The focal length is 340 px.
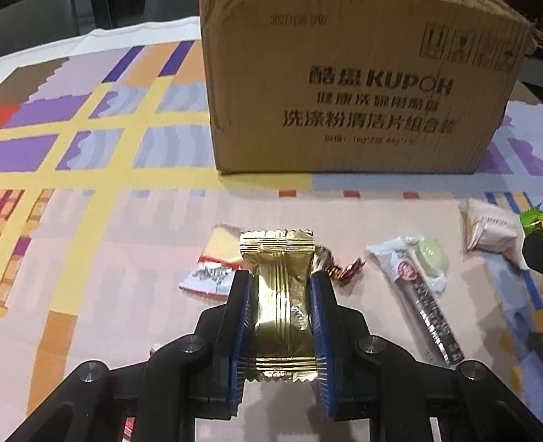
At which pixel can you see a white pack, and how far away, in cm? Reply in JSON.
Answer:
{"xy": [491, 232], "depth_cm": 20.0}

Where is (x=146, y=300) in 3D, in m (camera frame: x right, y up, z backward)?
(-0.079, -0.051, -0.199)

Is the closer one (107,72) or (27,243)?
(27,243)

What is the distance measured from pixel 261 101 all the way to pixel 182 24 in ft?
1.535

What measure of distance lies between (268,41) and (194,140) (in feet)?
0.467

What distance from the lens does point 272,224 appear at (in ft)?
0.777

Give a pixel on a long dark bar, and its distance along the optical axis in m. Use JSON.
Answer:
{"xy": [428, 306], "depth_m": 0.176}

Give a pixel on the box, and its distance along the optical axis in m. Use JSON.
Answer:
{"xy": [356, 70], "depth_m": 0.194}

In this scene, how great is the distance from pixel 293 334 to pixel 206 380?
0.046 m

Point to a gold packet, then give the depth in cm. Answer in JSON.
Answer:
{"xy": [280, 289], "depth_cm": 12.0}

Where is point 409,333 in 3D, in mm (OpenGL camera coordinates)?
(82, -69, -183)

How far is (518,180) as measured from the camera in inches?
10.51

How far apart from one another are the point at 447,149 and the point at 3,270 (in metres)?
0.374

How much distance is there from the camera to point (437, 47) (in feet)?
0.578

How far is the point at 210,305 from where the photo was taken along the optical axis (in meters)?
0.198

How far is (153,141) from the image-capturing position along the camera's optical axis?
0.299 metres

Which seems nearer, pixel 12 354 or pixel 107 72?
pixel 12 354

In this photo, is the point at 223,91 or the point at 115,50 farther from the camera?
the point at 115,50

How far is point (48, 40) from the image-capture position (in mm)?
619

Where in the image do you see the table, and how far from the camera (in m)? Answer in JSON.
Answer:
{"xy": [77, 218], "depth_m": 0.239}

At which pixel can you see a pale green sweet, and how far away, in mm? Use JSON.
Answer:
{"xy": [430, 256], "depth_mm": 207}

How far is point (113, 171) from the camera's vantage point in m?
0.274

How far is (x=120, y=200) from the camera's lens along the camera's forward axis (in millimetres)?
252
